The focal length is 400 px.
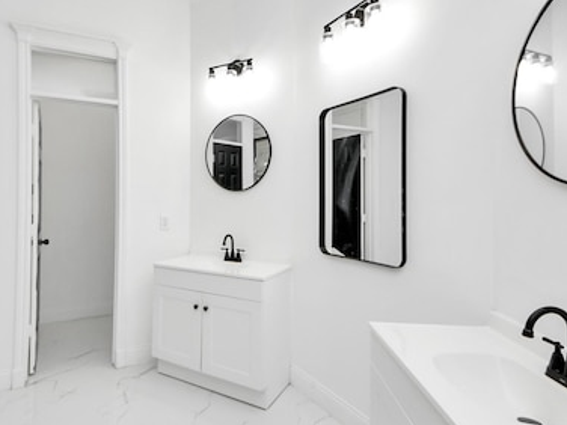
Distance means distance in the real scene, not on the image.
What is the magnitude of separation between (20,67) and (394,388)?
2.83 metres

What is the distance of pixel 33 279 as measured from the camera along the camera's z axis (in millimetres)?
2631

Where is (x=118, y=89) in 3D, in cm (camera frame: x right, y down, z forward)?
(-126, -94, 286)

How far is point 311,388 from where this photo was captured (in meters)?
2.67

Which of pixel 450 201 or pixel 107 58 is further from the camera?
pixel 107 58

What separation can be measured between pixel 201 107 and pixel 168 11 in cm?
83

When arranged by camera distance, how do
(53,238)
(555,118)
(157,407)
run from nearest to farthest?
(555,118)
(157,407)
(53,238)

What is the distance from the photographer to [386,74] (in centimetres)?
212

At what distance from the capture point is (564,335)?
138 cm

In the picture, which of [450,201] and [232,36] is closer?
[450,201]

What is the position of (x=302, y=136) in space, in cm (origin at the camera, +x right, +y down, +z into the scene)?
(11, -52, 275)

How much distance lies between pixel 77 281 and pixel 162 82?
2.35 metres

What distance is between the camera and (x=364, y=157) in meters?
2.22

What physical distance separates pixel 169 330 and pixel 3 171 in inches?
61.9

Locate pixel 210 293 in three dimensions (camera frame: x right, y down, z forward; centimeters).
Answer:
(-50, 53, 262)

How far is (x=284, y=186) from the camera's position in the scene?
113 inches

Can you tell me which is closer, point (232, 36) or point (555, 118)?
point (555, 118)

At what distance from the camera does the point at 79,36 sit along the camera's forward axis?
268 cm

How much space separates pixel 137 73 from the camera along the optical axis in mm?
2956

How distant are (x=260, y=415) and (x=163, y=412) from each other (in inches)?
22.9

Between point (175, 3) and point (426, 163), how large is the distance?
2.44 meters

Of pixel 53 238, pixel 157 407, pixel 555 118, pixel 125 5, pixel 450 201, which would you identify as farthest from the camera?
pixel 53 238

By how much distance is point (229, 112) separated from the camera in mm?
3059
